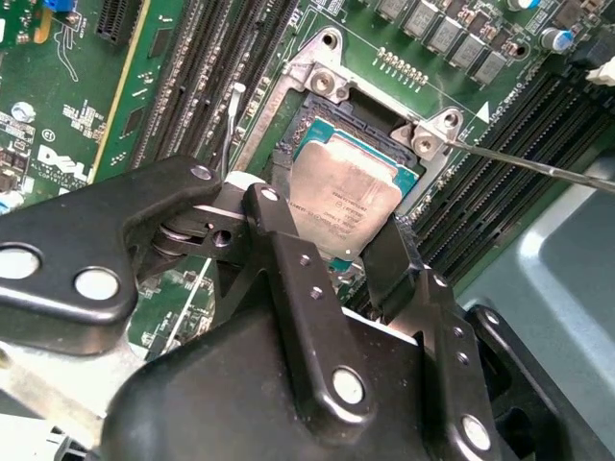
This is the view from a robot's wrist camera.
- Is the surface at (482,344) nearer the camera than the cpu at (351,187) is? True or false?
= True.
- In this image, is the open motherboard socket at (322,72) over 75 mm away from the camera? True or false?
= True.
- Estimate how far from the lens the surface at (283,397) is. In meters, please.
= 0.060
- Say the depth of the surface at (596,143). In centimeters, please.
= 15.2
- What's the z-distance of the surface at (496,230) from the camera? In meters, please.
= 0.170
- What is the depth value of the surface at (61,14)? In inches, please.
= 5.3
